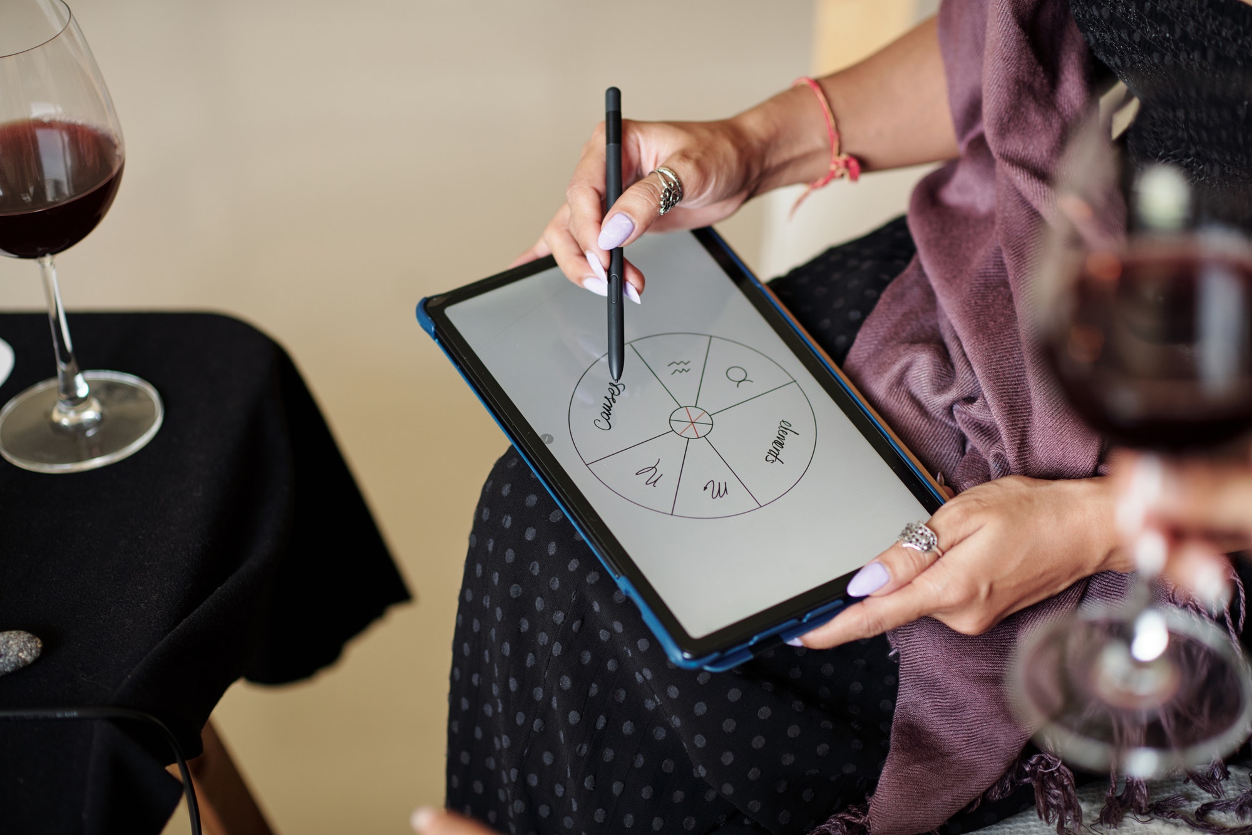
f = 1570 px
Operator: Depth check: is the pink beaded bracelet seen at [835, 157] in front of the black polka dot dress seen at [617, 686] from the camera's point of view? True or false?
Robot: false
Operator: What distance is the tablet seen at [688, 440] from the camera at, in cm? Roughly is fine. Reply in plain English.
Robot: Measured from the camera, the tablet seen at [688, 440] is 73 cm away.
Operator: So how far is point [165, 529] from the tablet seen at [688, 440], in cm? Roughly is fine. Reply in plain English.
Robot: The straight-line distance between point [165, 529] and the tablet seen at [688, 440] is 25 cm.
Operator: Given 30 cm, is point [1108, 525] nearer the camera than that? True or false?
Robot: false
